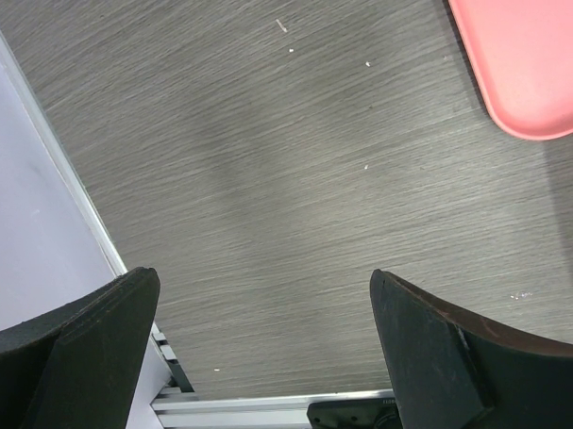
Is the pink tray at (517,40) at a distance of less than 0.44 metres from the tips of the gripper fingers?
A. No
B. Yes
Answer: B. Yes
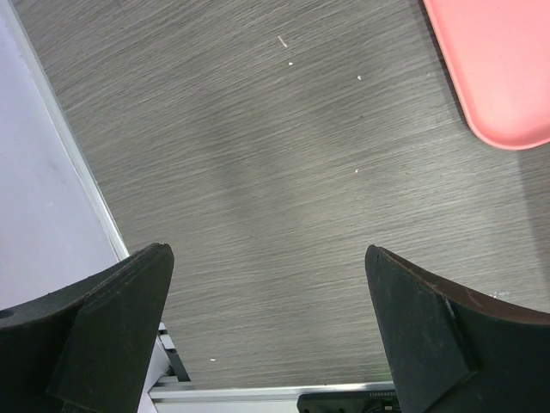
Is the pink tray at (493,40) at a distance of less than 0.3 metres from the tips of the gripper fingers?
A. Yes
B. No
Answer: A. Yes
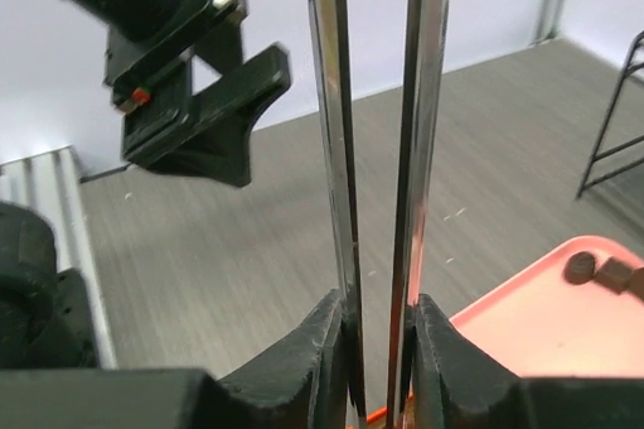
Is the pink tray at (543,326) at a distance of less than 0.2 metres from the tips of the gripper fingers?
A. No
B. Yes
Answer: A. No
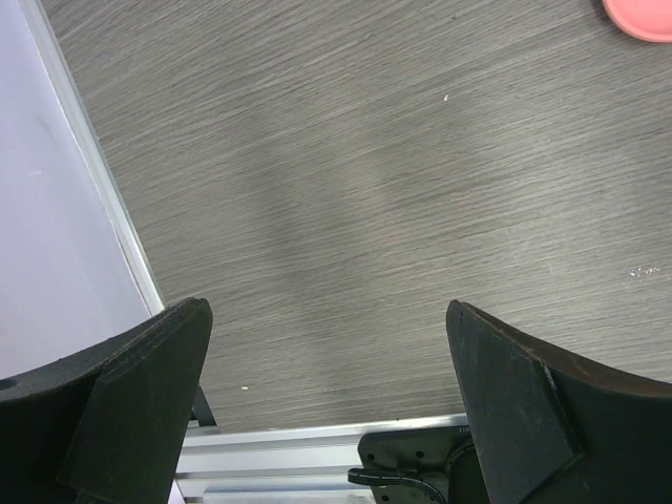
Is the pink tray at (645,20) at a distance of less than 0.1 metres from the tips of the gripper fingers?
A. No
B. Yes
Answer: A. No
